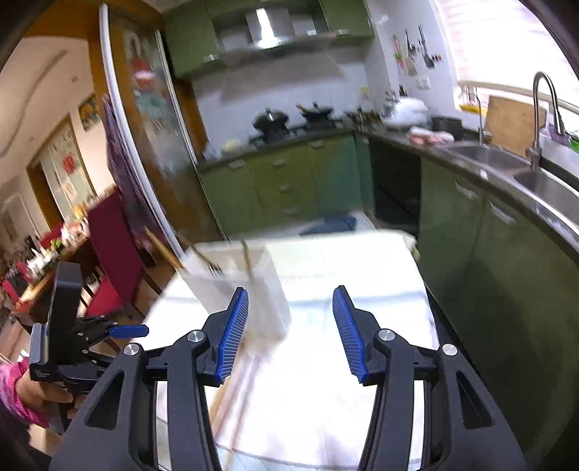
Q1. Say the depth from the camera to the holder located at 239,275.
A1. 26.8 cm

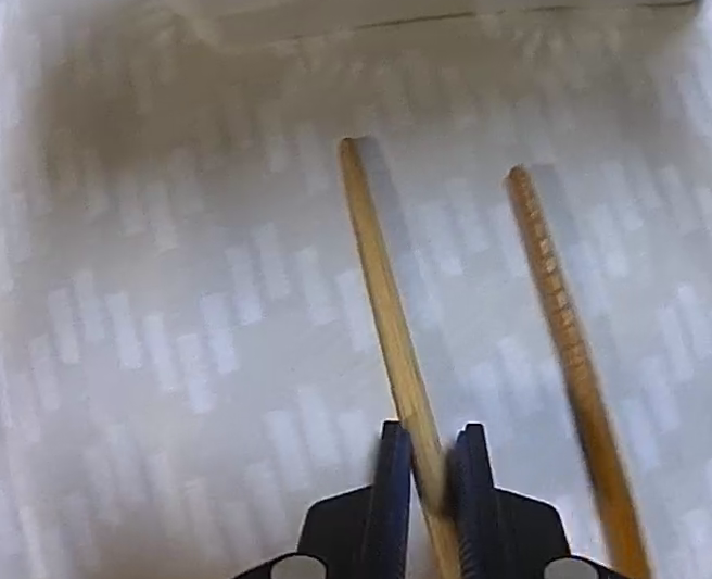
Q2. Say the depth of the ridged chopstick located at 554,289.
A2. 13.5 cm

